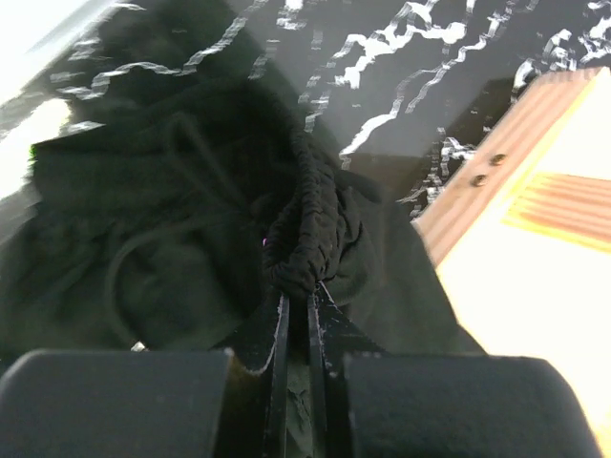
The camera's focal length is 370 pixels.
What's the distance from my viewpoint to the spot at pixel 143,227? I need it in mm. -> In this image, the depth of the spot at pixel 143,227 is roughly 214 mm.
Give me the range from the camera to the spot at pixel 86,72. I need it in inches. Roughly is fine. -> The distance from the camera to the spot at pixel 86,72 is 7 in.
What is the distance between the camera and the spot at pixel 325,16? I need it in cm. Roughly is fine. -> The distance from the camera to the spot at pixel 325,16 is 23 cm.
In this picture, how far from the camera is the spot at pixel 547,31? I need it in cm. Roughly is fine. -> Measured from the camera, the spot at pixel 547,31 is 32 cm away.
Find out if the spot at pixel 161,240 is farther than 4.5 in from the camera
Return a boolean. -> true
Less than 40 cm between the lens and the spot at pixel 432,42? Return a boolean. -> true
